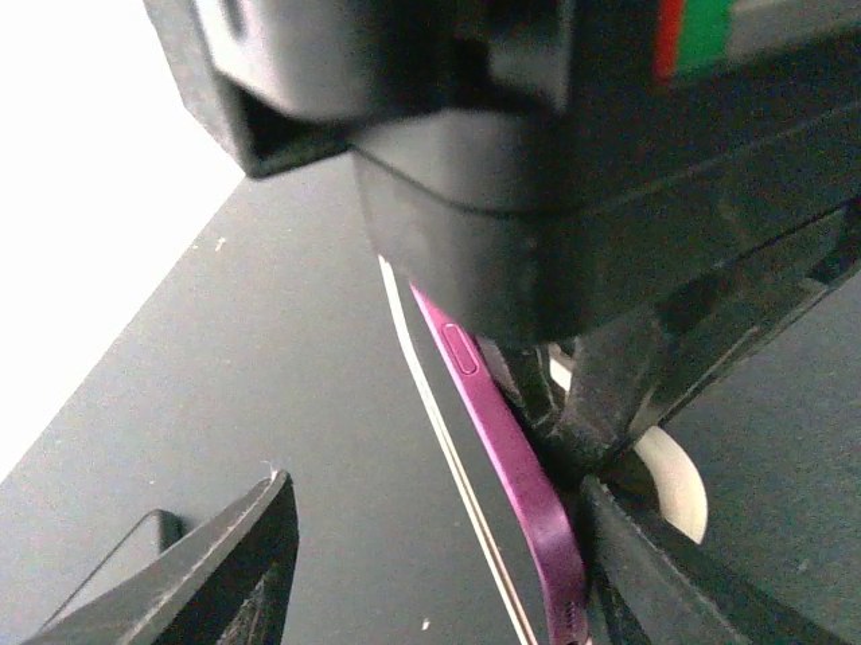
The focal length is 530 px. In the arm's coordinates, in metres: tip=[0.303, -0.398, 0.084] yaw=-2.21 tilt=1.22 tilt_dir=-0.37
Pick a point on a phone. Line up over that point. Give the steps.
Phone: at (505, 450)
Where the gripper would land: (596, 589)
Offset right in the picture ≈ 0.015 m (measured parallel to the ground, though from here the point appears left of the landing spot)
Offset up in the picture ≈ 0.007 m
Picture right, in the arm's axes = (cos(yaw), sin(yaw)) = (cos(-2.21), sin(-2.21)) = (-0.597, -0.803)
Picture up, in the arm's axes = (-sin(yaw), cos(yaw)) = (0.803, -0.597)
Move = offset right × picture right + offset up × picture up = 0.015 × (-0.597, -0.803) + 0.007 × (0.803, -0.597) = (-0.003, -0.016) m
Target = tip + move = (0.303, -0.398) + (-0.003, -0.016) = (0.300, -0.414) m
Length of the move = √((-0.003)² + (-0.016)²) = 0.016 m
Already lined up (within 0.02 m)? 0.016 < 0.02, so yes
